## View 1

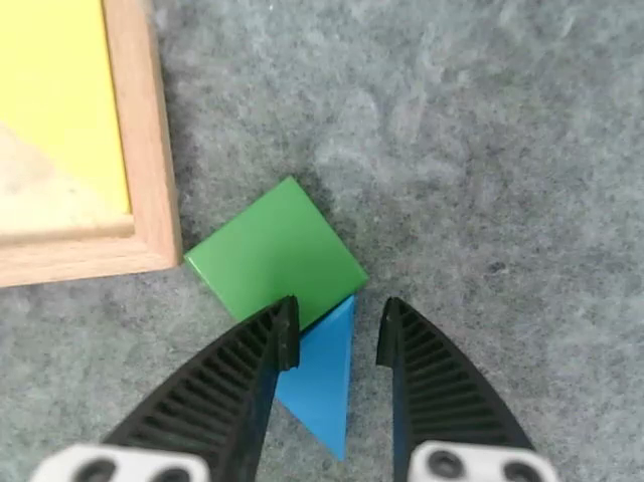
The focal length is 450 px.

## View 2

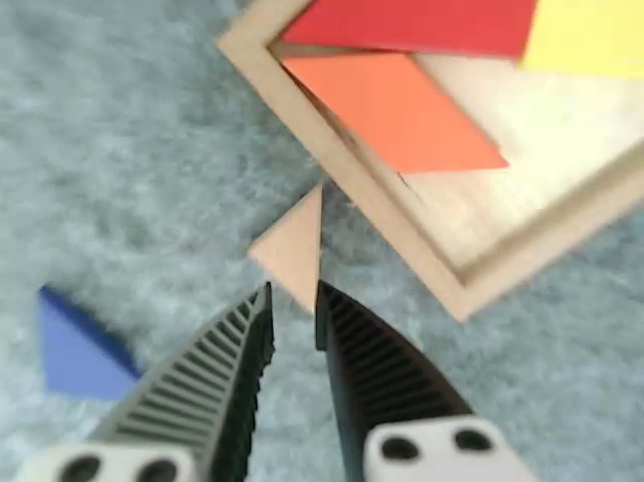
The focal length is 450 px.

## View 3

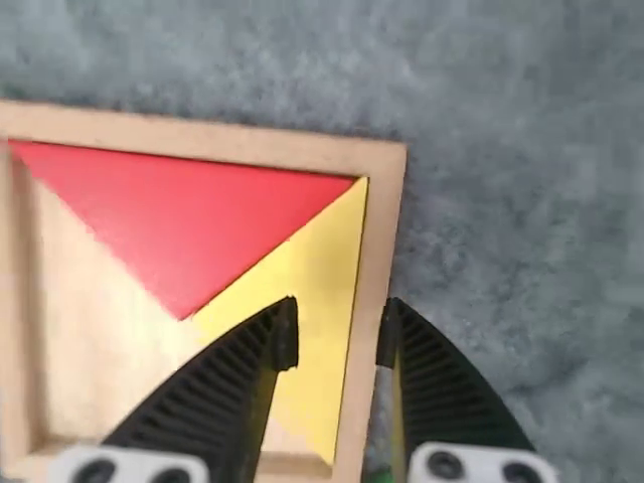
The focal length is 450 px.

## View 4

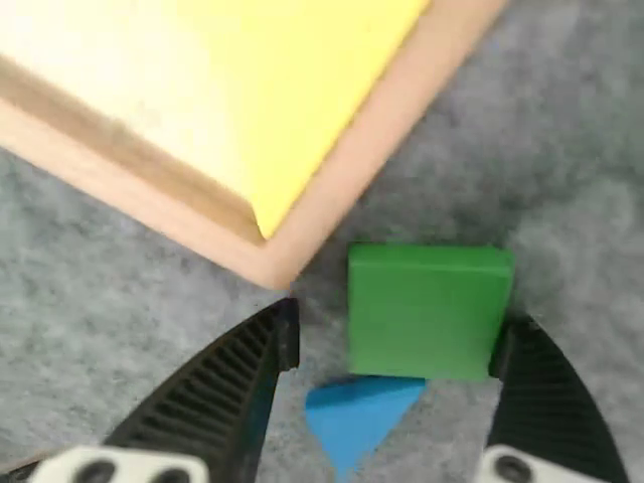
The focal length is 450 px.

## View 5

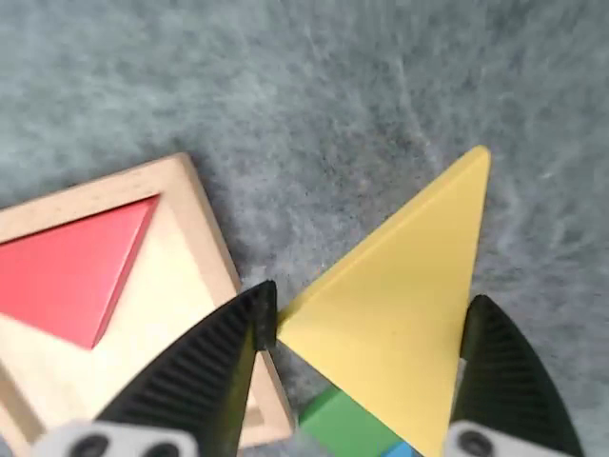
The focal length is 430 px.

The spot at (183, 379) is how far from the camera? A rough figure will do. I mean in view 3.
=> 9 cm.
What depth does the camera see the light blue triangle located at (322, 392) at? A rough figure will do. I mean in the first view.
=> 13 cm.
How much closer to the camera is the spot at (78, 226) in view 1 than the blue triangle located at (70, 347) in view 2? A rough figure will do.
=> 5 cm.
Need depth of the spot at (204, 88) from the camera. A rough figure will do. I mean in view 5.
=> 14 cm.
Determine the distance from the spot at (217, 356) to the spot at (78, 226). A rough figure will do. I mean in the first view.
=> 6 cm.
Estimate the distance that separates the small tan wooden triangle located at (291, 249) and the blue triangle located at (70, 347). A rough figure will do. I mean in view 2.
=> 9 cm.
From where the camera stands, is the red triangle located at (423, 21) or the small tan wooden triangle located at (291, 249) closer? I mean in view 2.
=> The red triangle.
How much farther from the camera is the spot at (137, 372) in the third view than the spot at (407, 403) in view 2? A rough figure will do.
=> 6 cm.
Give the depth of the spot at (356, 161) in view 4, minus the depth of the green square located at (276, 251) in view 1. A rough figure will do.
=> -3 cm.
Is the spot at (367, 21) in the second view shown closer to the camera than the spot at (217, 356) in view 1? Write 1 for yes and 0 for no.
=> 0
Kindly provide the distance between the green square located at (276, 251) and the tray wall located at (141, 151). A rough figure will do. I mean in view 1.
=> 4 cm.
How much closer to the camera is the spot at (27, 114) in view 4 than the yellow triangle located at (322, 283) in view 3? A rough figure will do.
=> 5 cm.
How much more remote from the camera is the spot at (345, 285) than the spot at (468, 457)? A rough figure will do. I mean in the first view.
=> 5 cm.
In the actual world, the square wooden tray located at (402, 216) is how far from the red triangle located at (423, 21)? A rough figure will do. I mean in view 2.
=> 6 cm.
